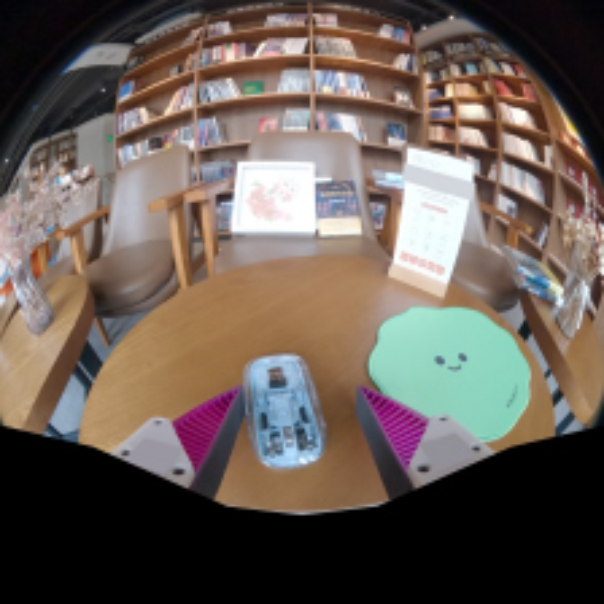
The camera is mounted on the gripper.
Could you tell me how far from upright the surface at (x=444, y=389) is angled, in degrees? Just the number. 90
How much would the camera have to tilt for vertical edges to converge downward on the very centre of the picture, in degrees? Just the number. 53
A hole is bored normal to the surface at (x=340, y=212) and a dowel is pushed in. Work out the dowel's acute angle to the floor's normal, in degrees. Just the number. 57
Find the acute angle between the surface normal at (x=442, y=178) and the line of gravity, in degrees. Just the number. 89
